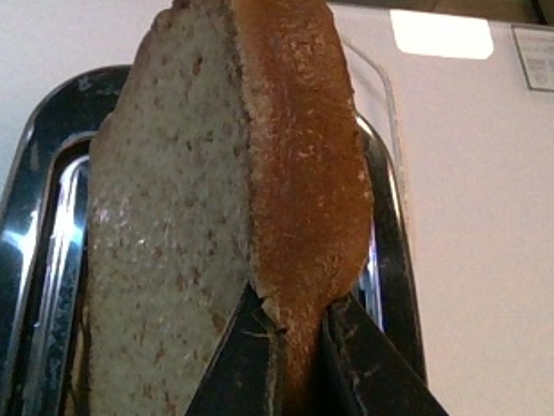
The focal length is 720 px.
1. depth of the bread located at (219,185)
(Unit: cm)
11.3
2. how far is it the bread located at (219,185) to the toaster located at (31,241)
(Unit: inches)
6.1
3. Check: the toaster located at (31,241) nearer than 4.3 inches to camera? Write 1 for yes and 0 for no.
0
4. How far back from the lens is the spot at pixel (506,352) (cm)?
48.6
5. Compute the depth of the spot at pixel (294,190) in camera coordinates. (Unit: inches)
3.8
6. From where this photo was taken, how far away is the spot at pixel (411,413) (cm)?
7.5
